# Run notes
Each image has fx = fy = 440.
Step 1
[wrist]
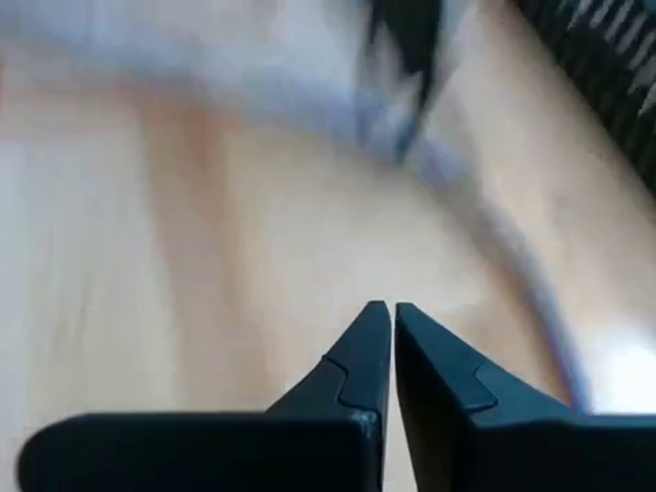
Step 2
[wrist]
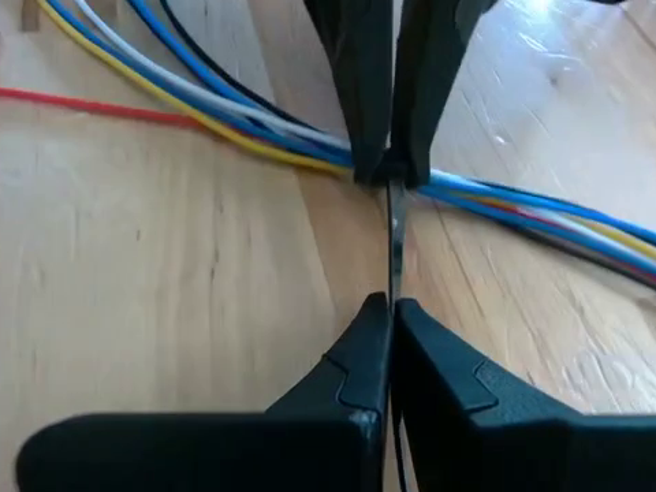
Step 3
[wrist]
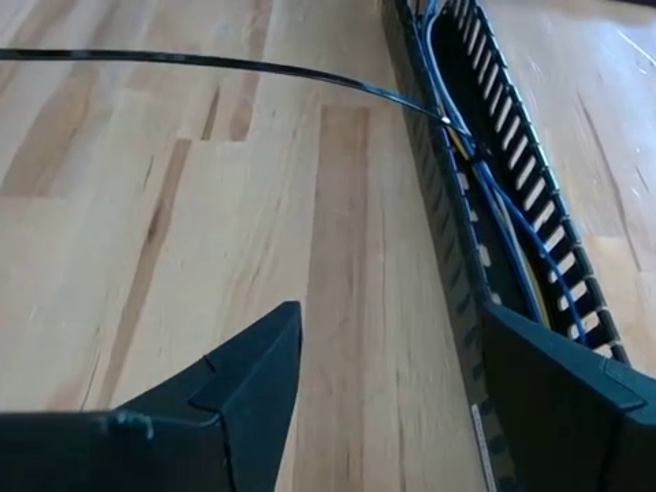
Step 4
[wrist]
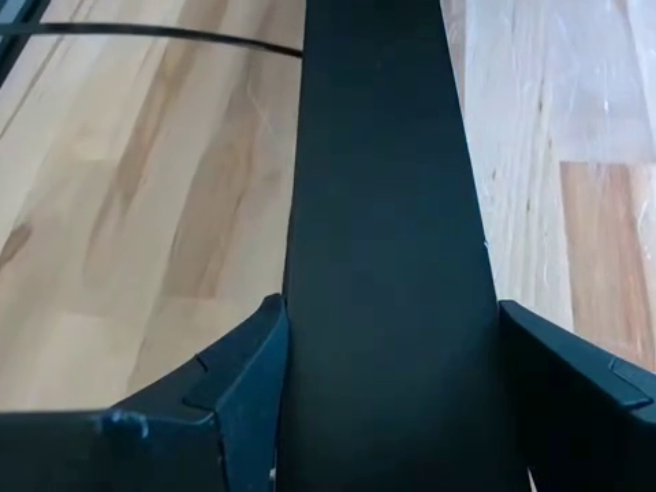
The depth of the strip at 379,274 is 0.097 metres.
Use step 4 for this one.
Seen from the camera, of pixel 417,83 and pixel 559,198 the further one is pixel 559,198.
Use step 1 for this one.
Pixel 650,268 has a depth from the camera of 0.234 metres.
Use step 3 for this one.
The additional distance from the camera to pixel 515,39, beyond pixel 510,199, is 0.081 metres.
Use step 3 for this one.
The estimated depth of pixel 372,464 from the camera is 0.184 metres.
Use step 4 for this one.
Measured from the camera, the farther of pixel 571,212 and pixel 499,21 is pixel 499,21.
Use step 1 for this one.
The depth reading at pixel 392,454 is 0.157 metres.
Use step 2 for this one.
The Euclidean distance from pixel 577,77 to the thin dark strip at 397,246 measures 0.113 metres.
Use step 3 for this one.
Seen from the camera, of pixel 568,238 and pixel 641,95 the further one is pixel 641,95.
